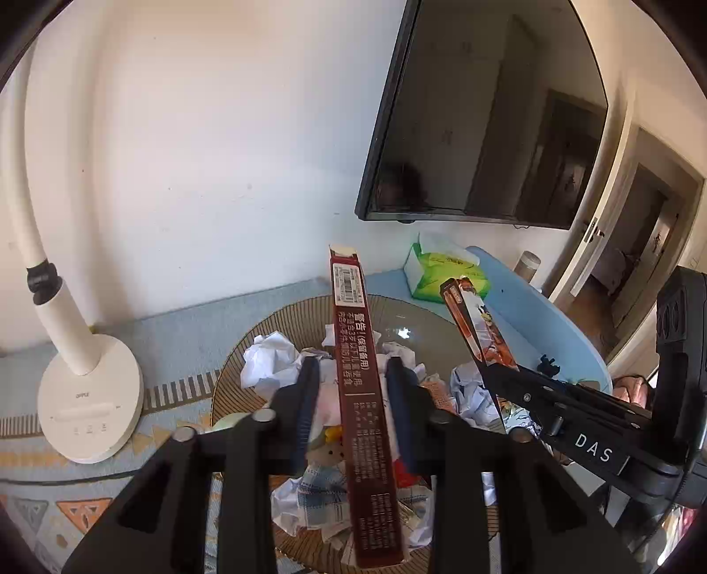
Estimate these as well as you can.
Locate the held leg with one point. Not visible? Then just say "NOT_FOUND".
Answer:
NOT_FOUND
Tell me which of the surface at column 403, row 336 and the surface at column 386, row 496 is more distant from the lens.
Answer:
the surface at column 403, row 336
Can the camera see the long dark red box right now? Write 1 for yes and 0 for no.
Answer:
1
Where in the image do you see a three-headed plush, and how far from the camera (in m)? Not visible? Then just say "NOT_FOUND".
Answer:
NOT_FOUND
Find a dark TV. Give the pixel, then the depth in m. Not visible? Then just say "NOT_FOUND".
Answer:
column 481, row 115, 0.22 m
